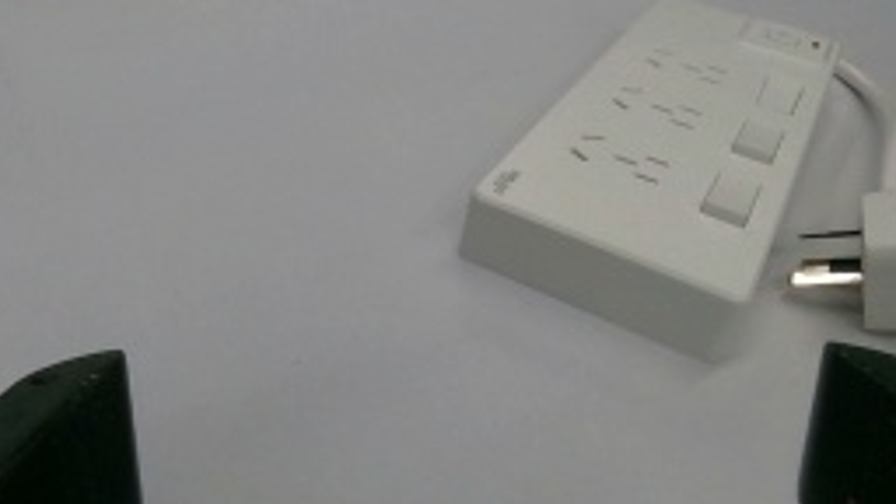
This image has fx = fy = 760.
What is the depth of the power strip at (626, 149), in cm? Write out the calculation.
Physical span ≈ 8.3 cm
Edge pixels: (541, 119), (785, 205)
Apparent span = √((785 - 541)² + (205 - 119)²) = 259 px
Distance from the camera = focal length · physical span / apparent span = 760 · 8.3 / 259 = 24.4 cm
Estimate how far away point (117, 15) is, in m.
0.347
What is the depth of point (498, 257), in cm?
23.5
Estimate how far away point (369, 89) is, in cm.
31.7
